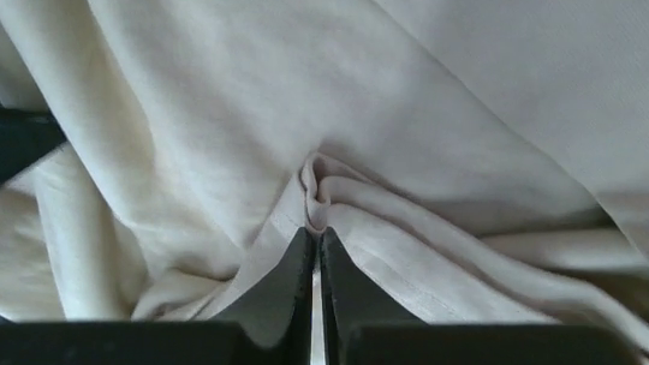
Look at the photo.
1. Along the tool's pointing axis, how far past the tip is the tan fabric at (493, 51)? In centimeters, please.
2.0 cm
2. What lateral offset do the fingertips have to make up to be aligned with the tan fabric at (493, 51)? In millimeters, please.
right: 45 mm
